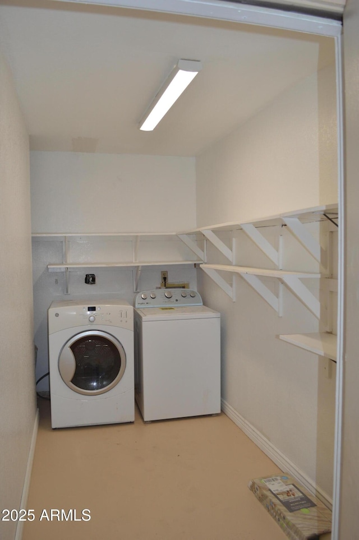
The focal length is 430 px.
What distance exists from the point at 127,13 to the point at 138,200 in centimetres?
257

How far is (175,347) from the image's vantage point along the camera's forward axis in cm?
350

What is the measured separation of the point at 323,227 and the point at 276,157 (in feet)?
2.19

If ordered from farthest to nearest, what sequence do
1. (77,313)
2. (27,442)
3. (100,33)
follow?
(77,313) > (27,442) > (100,33)

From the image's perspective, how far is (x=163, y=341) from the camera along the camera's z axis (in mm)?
3484

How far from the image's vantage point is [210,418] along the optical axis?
3559 mm

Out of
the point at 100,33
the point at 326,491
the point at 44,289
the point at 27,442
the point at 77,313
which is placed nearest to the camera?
the point at 100,33

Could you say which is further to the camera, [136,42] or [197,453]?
[197,453]

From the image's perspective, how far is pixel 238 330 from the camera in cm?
343

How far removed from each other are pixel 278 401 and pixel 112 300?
172 cm

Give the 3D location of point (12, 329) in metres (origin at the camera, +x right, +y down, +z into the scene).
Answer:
(-0.79, 0.28, 2.06)

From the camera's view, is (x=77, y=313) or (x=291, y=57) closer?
(x=291, y=57)

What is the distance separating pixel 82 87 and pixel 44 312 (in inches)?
88.5

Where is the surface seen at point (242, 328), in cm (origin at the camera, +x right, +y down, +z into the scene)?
(48, 46, 335)

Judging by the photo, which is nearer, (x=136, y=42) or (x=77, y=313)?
(x=136, y=42)

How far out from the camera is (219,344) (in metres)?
3.59

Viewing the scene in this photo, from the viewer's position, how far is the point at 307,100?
238 centimetres

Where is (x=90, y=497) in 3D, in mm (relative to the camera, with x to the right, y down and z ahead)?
(-509, 1293, 2465)

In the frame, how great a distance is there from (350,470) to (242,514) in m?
1.30

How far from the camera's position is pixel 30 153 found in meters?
3.98

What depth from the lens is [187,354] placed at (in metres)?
3.52

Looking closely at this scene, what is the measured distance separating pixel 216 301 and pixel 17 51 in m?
2.56

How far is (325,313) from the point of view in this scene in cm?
225
